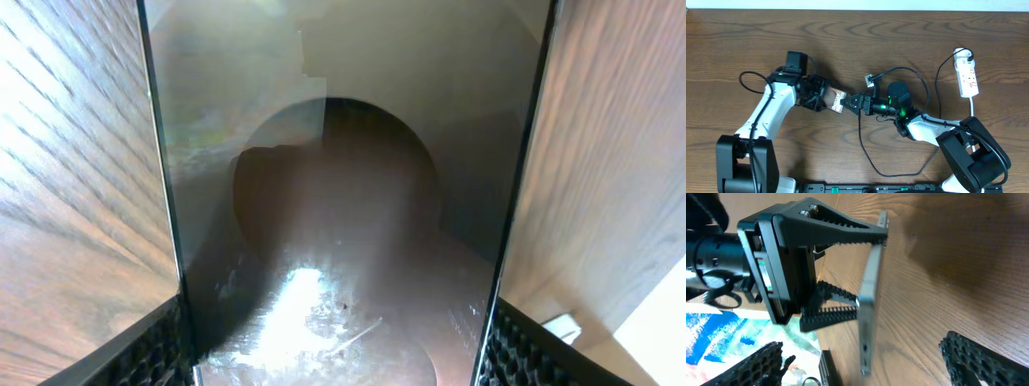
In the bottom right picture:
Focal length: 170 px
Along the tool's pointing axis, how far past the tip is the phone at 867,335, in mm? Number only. 8
